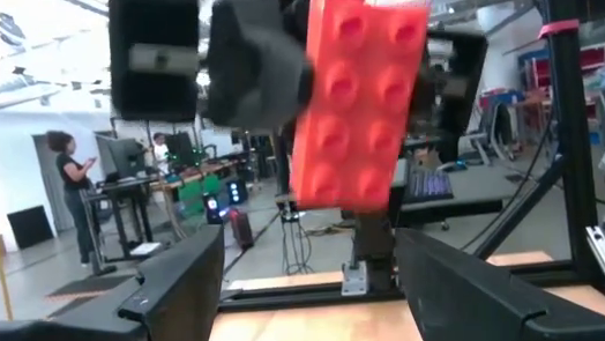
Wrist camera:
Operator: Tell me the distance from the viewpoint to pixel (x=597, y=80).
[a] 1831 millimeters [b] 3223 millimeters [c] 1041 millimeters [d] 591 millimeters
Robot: [b]
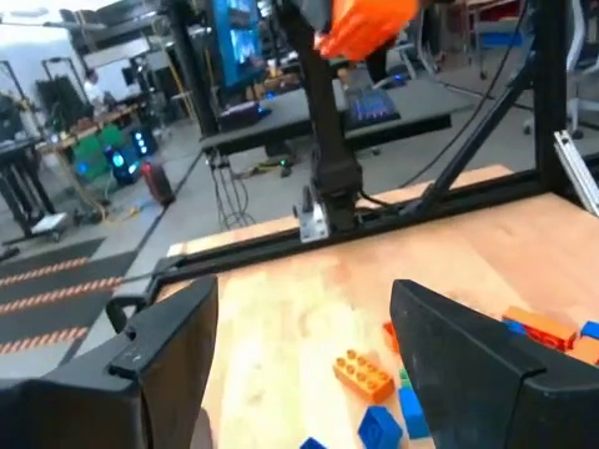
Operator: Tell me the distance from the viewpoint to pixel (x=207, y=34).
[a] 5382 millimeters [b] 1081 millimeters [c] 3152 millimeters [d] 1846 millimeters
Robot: [b]
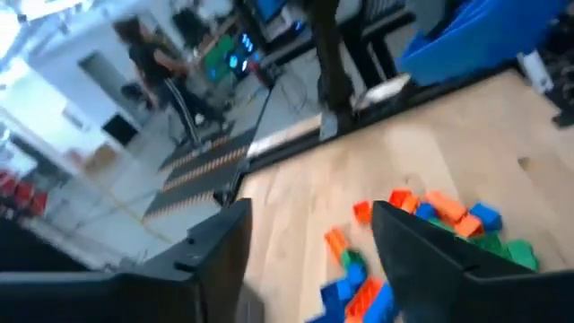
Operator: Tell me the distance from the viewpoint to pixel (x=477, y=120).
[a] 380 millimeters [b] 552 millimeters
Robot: [b]
